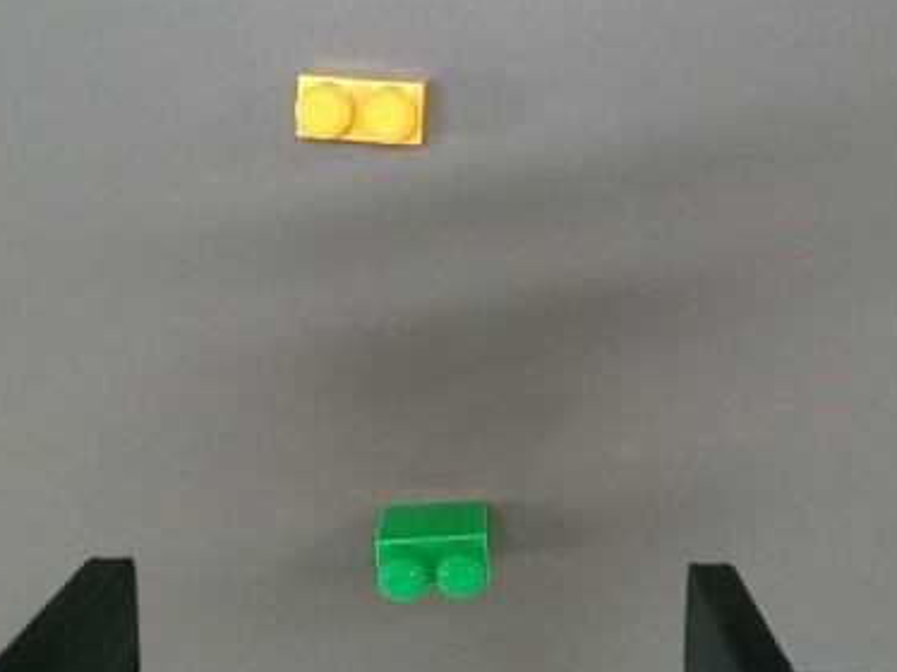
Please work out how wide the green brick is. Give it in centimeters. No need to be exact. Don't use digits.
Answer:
six centimetres
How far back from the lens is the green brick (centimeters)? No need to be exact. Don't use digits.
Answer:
fifty-one centimetres
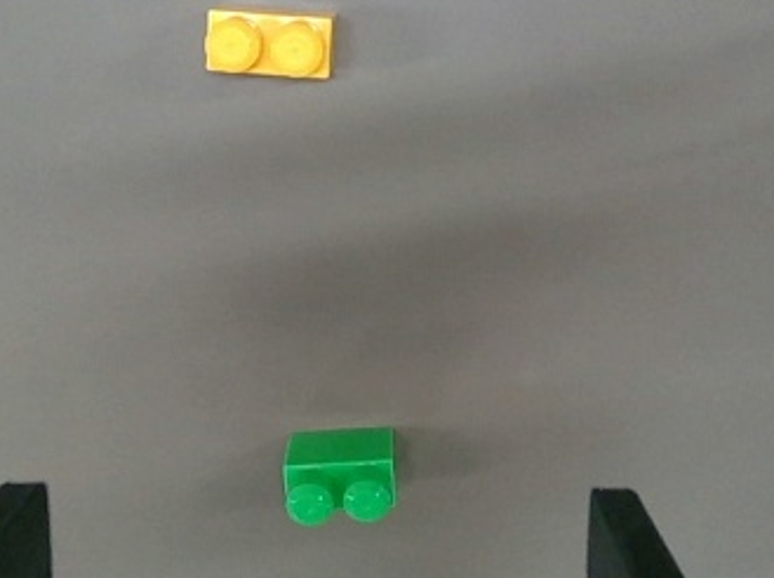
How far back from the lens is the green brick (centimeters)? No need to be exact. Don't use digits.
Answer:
fifty-two centimetres
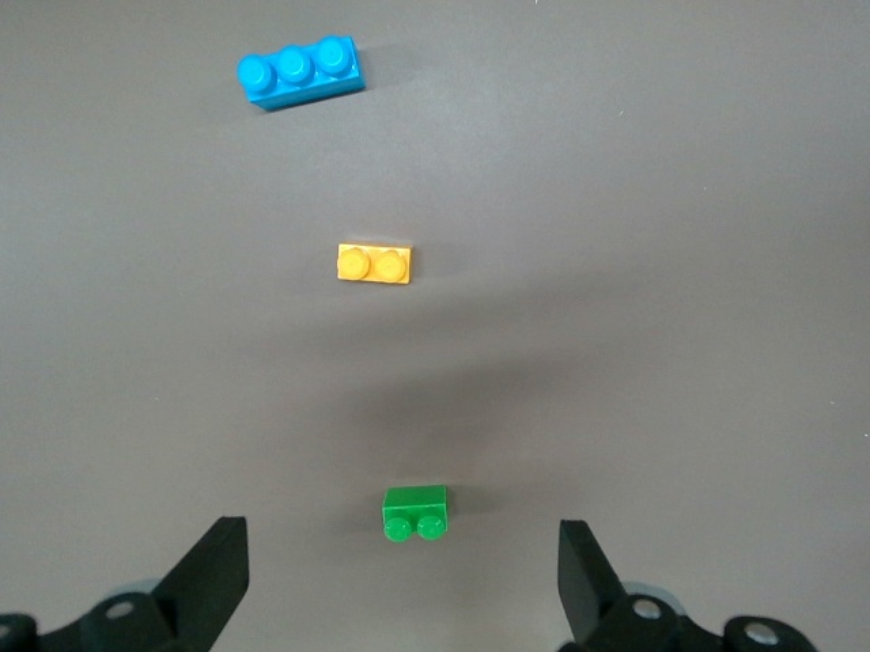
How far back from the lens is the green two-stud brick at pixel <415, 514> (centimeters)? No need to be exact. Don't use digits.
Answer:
fifty-one centimetres
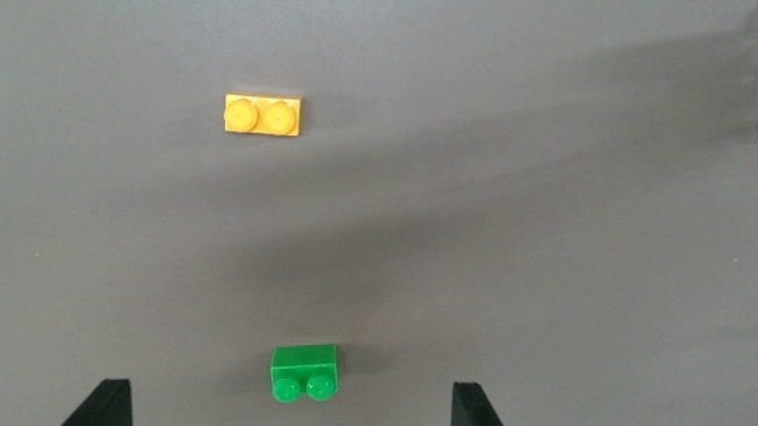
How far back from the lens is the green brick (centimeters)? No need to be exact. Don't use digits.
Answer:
fifty-one centimetres
